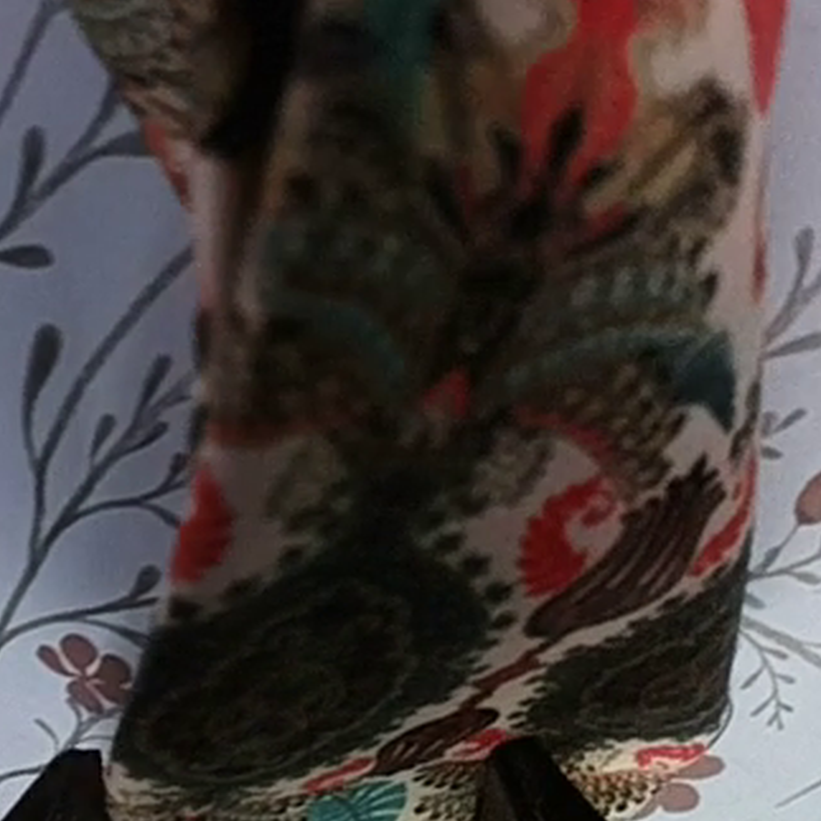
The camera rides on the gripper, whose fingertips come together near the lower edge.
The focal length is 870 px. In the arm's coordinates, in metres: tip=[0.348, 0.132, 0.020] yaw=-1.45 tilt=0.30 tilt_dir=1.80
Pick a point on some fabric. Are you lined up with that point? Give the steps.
Fabric: at (430, 3)
Going straight down, the gripper lands at: (297, 786)
Offset right in the image ~ 0.011 m
Offset up in the image ~ 0.085 m
Image right, in the arm's axes = (cos(yaw), sin(yaw)) = (cos(-1.45), sin(-1.45)) = (0.121, -0.993)
Image up, in the arm's axes = (-sin(yaw), cos(yaw)) = (0.993, 0.121)
Move = offset right * image right + offset up * image up = 0.011 * (0.121, -0.993) + 0.085 * (0.993, 0.121) = (0.086, -0.001) m
New position = tip + move = (0.348, 0.132) + (0.086, -0.001) = (0.434, 0.131) m
Distance to move = sqrt(0.086**2 + (-0.001)**2) = 0.086 m
Lined up (within 0.02 m)? 0.086 >= 0.02, so no
